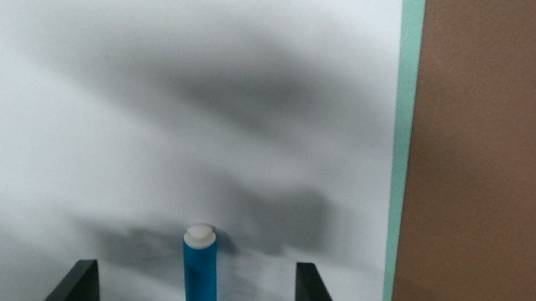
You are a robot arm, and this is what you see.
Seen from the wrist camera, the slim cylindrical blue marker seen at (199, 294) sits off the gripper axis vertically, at 18 millimeters down.
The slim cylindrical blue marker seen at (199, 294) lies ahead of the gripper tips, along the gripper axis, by 18 millimeters.
